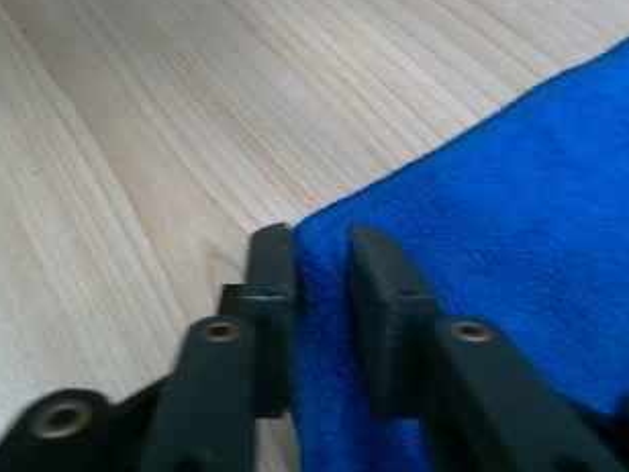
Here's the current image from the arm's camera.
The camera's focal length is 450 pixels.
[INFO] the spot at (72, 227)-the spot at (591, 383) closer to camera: the spot at (591, 383)
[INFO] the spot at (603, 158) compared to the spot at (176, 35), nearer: the spot at (603, 158)
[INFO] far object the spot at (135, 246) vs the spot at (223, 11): the spot at (223, 11)
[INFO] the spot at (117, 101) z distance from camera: 5.5 inches
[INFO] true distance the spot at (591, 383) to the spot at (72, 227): 5.1 inches
